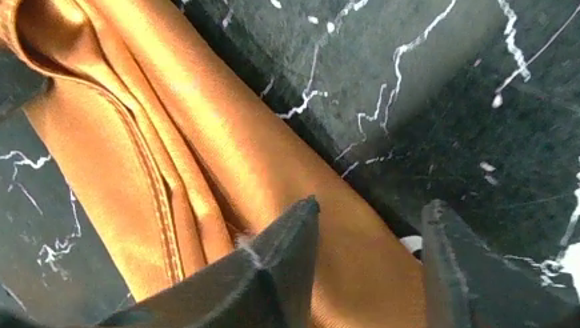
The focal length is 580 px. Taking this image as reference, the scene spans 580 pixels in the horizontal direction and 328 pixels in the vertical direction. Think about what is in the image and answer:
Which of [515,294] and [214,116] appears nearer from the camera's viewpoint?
[515,294]

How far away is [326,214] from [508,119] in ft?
0.180

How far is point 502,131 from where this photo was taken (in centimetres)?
13.5

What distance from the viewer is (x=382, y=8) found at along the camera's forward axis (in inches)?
5.54

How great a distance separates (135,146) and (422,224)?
0.312 ft

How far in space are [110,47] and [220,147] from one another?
5.3 centimetres

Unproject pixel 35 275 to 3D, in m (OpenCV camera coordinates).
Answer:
(-0.117, 0.052, 0.298)

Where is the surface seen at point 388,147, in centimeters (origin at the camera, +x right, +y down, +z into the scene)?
(2.7, -0.5, 15.6)

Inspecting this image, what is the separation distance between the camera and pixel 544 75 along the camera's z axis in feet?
0.405

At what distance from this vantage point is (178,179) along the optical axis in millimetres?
185

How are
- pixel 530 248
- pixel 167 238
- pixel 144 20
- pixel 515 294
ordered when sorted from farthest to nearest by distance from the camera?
pixel 167 238 → pixel 144 20 → pixel 530 248 → pixel 515 294

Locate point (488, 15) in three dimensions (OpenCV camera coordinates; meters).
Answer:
(0.045, -0.034, 0.126)

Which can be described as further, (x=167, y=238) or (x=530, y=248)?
(x=167, y=238)

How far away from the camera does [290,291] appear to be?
0.122 m

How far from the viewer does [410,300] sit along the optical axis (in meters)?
0.156

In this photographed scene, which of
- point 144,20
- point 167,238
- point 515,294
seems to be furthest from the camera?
point 167,238

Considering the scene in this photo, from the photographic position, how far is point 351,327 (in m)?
0.155

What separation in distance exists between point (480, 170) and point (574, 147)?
2.4 centimetres

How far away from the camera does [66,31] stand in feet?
0.645

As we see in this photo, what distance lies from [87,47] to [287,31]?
7.0 cm

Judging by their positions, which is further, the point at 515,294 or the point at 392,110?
the point at 392,110

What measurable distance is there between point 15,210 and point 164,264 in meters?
0.118

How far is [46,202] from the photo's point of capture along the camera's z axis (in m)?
0.266
